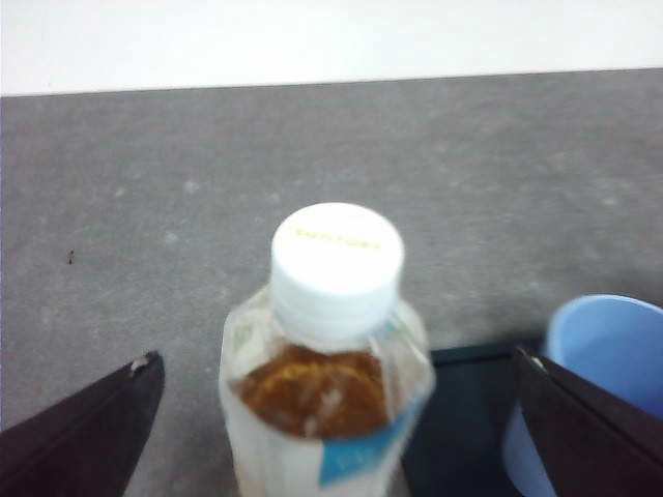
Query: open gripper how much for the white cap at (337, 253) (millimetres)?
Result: ~28 mm
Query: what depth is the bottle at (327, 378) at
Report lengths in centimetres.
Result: ~11.6 cm
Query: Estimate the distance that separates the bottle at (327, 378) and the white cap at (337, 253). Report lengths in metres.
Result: ~0.034 m
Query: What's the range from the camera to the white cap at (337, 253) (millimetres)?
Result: ~102 mm
